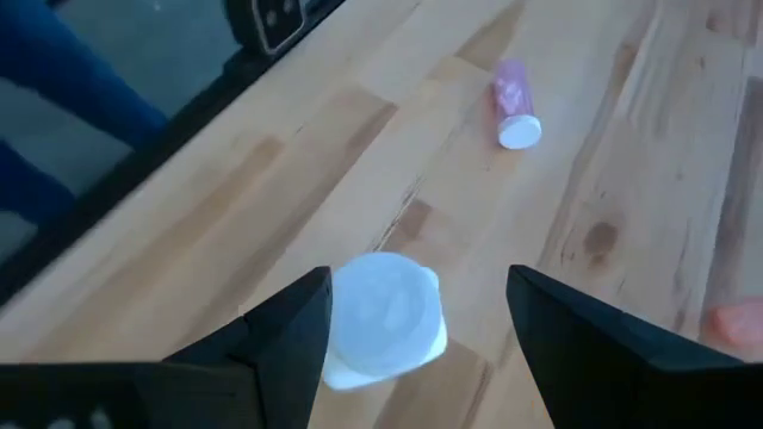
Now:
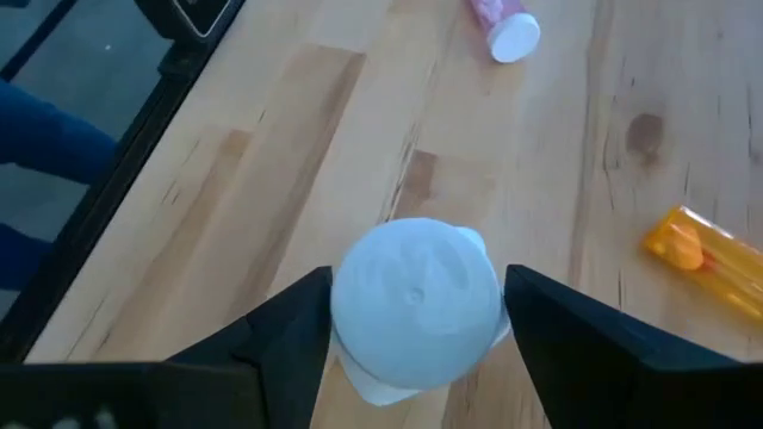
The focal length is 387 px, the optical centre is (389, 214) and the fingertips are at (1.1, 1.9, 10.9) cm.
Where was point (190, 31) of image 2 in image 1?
[261, 44]
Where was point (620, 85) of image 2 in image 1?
[592, 194]
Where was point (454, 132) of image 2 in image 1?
[451, 193]
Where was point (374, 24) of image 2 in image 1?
[413, 83]
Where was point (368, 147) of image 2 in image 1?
[378, 183]
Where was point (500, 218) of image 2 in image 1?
[467, 273]
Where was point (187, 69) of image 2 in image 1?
[248, 72]
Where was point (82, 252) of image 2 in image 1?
[105, 205]
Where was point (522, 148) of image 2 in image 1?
[501, 221]
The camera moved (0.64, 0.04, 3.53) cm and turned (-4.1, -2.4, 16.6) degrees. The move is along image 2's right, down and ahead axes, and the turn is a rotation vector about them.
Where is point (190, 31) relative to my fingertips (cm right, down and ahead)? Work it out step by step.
Match in image 1: (261, 44)
Lens distortion: small
Corrected for the turn = (261, 44) rotated by (4.1, 2.4, -16.6) degrees = (227, 56)
Shift in x = 227 - 190 = 37 px
Pixels from centre = 227 - 389 = -162 px
Depth = (focal length * move right - pixels from centre * move ahead) / shift = (387 * 0.64 - (-162) * 3.53) / 37 = (247.68 - (-571.86)) / 37 = 819.54 / 37 = 22.1 cm
Right of the camera ~ -11.5 cm
Down from the camera ~ -10.7 cm
Offset = (right, down, depth) - fingertips = (-11.5, -10.7, 22.1) - (1.1, 1.9, 10.9) = (-12.6, -12.6, 11.2) cm
Between the fingers? no
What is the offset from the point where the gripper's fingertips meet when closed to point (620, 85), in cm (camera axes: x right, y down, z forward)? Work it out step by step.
Match in image 1: (592, 194)
Lens distortion: small, but there's too little parallax to triangulate reliably
Depth ~ 20.6 cm
Right of the camera ~ 12.5 cm
Down from the camera ~ -7.0 cm
Offset = (right, down, depth) - fingertips = (12.5, -7.0, 20.6) - (1.1, 1.9, 10.9) = (11.4, -8.9, 9.7) cm
Between the fingers? no
